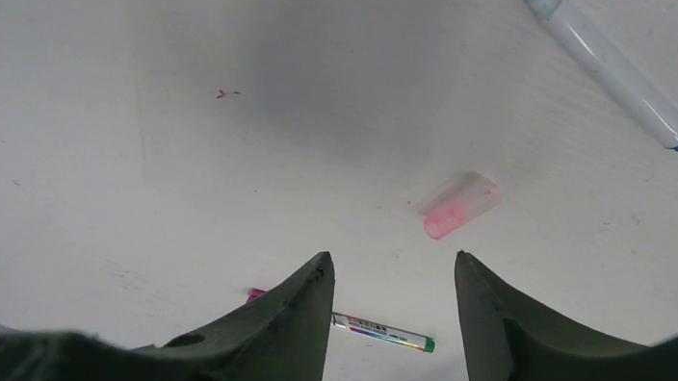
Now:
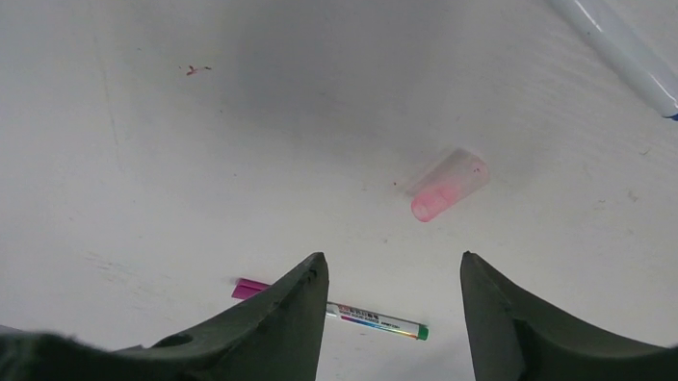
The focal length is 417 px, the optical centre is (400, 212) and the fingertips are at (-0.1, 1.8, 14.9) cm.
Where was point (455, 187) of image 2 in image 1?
[466, 207]
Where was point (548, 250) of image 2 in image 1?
[555, 268]
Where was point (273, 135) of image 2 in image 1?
[293, 153]
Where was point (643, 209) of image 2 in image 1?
[647, 231]
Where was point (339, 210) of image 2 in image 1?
[352, 225]
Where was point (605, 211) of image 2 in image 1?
[610, 232]
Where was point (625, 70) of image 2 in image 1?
[629, 104]
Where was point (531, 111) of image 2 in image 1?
[540, 138]
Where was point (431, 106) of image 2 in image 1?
[446, 132]
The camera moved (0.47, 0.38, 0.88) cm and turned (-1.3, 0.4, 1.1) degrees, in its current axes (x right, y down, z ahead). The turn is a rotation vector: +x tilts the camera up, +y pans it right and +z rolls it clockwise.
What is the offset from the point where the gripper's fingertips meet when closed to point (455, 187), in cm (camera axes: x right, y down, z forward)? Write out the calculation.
In image 1: (466, 207)
Lens distortion: small
Corrected for the turn = (466, 207) rotated by (1.3, -0.4, -1.1) degrees = (463, 196)
Shift in y = 196 - 187 = 9 px, too small to triangulate
Depth by eye ≈ 18.7 cm
Right of the camera = (x - centre x) * depth / focal length = (455 - 400) * 18.7 / 417 = 2.5 cm
Down from the camera = (y - centre y) * depth / focal length = (187 - 212) * 18.7 / 417 = -1.1 cm
Offset = (right, down, depth) - fingertips = (2.5, -1.1, 18.7) - (-0.1, 1.8, 14.9) = (2.6, -2.9, 3.8) cm
Between the fingers? no
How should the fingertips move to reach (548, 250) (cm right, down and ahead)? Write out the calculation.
In image 1: (555, 268)
Lens distortion: small
Corrected for the turn = (555, 268) rotated by (1.3, -0.4, -1.1) degrees = (552, 255)
Shift in y = 255 - 250 = 5 px, too small to triangulate
Depth by eye ≈ 21.2 cm
Right of the camera = (x - centre x) * depth / focal length = (548 - 400) * 21.2 / 417 = 7.5 cm
Down from the camera = (y - centre y) * depth / focal length = (250 - 212) * 21.2 / 417 = 1.9 cm
Offset = (right, down, depth) - fingertips = (7.5, 1.9, 21.2) - (-0.1, 1.8, 14.9) = (7.6, 0.1, 6.3) cm
Between the fingers? no
